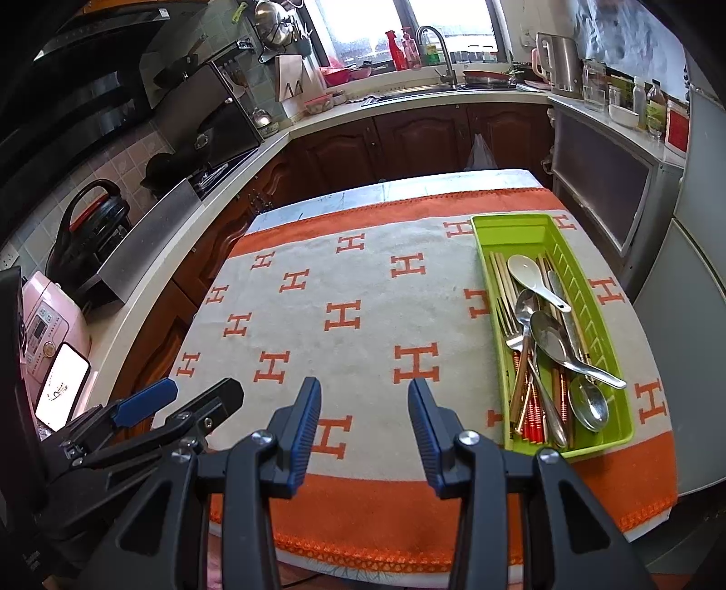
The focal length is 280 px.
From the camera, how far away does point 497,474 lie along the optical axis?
0.061 m

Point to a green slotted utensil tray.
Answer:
[527,236]

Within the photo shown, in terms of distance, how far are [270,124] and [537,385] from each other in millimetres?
1355

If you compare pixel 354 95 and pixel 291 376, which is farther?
pixel 354 95

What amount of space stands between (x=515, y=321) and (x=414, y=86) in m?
1.496

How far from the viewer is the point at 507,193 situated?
0.428 metres

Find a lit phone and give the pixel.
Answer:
[61, 393]

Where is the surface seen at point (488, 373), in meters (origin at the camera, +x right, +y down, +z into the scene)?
(0.121, 0.059, 0.247)

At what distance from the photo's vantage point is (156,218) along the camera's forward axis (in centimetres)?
46.7

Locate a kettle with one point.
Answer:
[561,66]

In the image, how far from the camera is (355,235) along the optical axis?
453 mm

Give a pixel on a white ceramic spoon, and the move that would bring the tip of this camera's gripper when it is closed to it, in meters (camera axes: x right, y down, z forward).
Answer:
[533,277], offset (0.200, -0.078, 0.154)

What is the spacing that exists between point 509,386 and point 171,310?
1.973ft

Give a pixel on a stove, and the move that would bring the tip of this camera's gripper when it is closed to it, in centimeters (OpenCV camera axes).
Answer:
(213, 175), offset (-52.8, -51.8, 65.5)

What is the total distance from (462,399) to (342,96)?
154.1cm

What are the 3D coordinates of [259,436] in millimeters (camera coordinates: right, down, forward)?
(-33, 39, 77)

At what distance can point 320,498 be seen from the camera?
21.2cm

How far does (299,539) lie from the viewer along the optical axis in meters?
0.187

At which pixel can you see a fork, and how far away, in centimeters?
(508, 325), 26.0 centimeters

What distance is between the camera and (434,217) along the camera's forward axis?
0.428 metres

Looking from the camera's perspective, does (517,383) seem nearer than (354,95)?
Yes

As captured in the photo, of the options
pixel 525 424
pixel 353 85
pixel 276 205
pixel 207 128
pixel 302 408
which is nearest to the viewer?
pixel 302 408

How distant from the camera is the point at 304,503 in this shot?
8.33 inches
